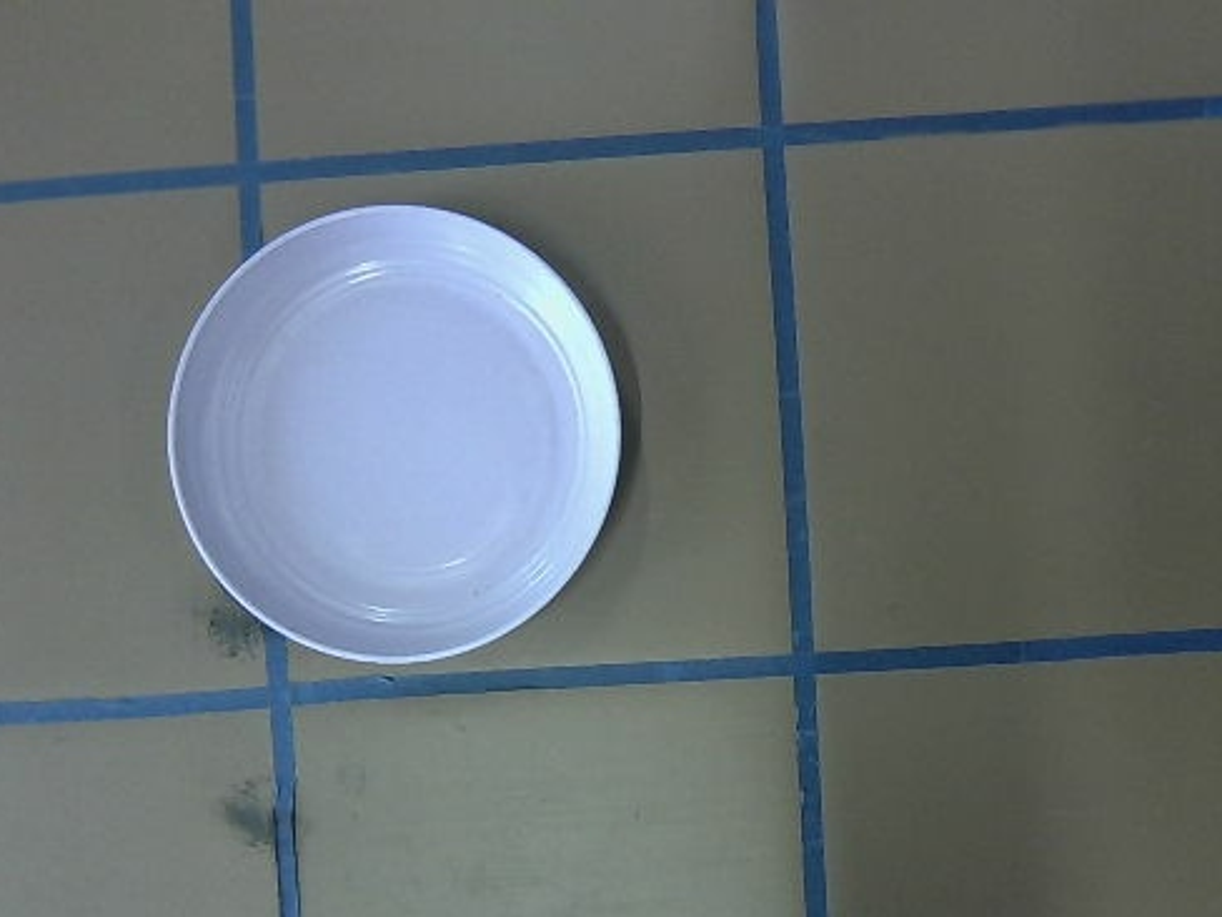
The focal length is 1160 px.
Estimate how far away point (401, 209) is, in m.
0.506
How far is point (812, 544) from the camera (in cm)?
52.4
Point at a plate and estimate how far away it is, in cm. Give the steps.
Position in the image: (396, 427)
Edge pixels: (394, 206), (394, 662)
Size in the image = 662 - 206 = 456 px
Actual size ≈ 20.0 cm
Depth = focal length × actual size / size in the image = 1160 × 20.0 / 456 = 50.9 cm
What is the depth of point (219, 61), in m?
0.530
